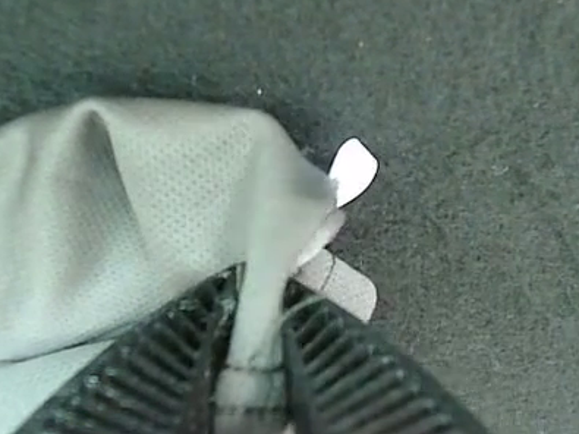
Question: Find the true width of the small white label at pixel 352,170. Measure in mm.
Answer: roughly 11 millimeters

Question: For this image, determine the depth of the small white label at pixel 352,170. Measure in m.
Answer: roughly 0.152 meters

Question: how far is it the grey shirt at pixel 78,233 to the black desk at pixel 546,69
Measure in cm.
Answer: roughly 11.0 centimeters

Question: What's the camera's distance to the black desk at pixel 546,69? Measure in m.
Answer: roughly 0.148 meters

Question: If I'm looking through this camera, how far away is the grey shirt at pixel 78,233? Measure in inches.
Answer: roughly 5.8 inches

